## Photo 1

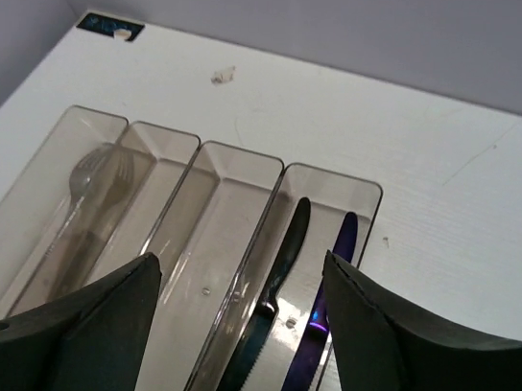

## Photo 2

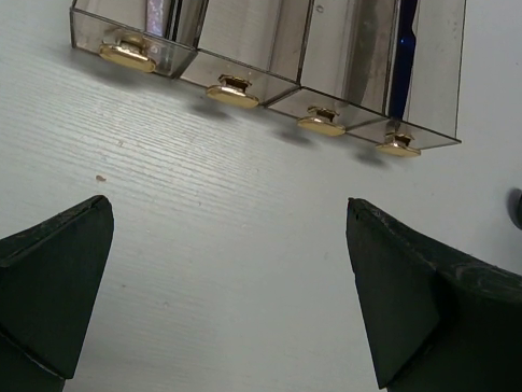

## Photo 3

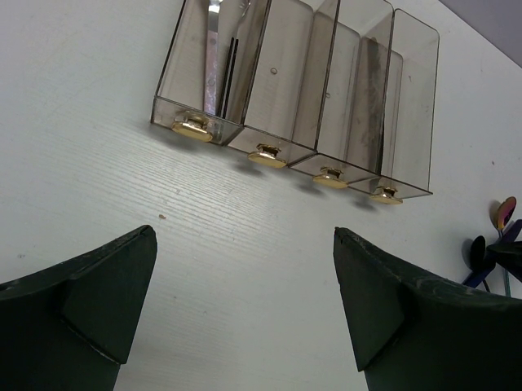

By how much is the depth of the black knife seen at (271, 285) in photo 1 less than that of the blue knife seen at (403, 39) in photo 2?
109 mm

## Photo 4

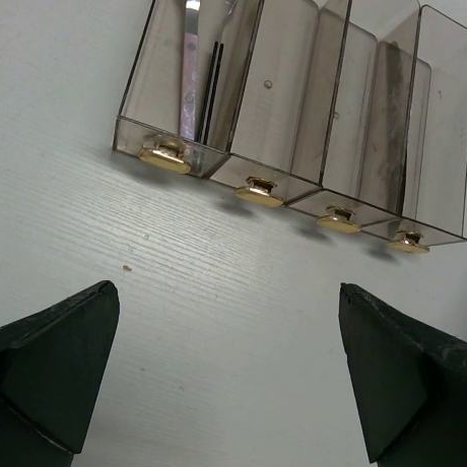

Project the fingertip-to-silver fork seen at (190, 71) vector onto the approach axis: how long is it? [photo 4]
249 mm

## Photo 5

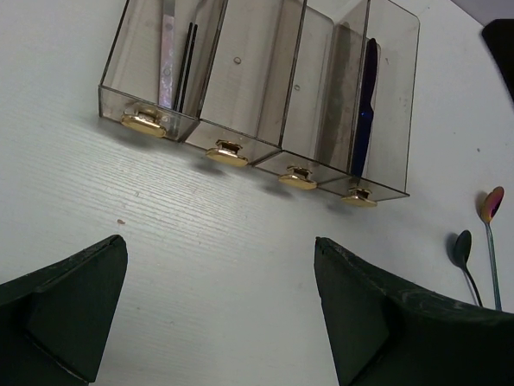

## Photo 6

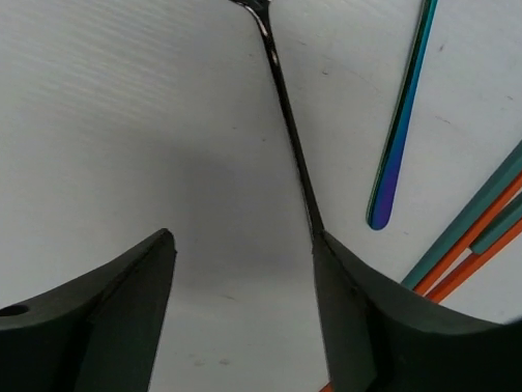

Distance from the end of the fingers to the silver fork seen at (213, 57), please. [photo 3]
261 mm

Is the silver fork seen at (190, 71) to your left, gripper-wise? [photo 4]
yes

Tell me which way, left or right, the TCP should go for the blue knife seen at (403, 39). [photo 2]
right

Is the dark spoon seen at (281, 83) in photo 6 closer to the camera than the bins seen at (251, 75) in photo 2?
yes

